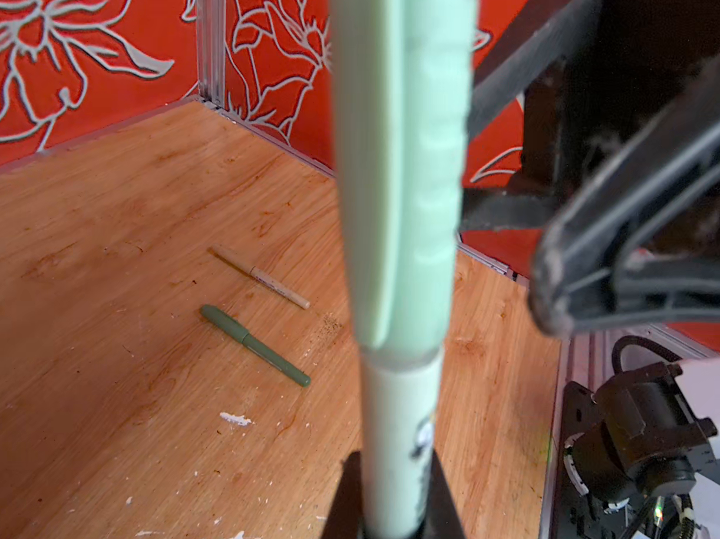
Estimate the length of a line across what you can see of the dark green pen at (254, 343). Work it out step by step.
Physical span ≈ 13.8 cm
Opposite edges: (203, 306), (309, 383)
Apparent span = √((309 − 203)² + (383 − 306)²) = 131 px
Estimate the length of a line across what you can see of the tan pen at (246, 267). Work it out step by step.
Physical span ≈ 14.1 cm
Opposite edges: (212, 246), (309, 307)
Apparent span = √((309 − 212)² + (307 − 246)²) = 115 px
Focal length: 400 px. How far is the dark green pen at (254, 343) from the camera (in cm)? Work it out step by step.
Depth = focal length × physical span ÷ apparent span = 400 × 13.8 ÷ 131 = 42.1 cm
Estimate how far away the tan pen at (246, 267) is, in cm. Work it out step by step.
Depth = focal length × physical span ÷ apparent span = 400 × 14.1 ÷ 115 = 49.0 cm
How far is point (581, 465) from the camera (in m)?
0.390
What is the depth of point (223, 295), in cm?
45.1
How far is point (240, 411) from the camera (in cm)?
37.2
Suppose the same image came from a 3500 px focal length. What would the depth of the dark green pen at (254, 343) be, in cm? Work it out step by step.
Depth = focal length × physical span ÷ apparent span = 3500 × 13.8 ÷ 131 = 368.7 cm
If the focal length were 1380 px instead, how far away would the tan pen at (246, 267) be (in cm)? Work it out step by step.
Depth = focal length × physical span ÷ apparent span = 1380 × 14.1 ÷ 115 = 169.2 cm
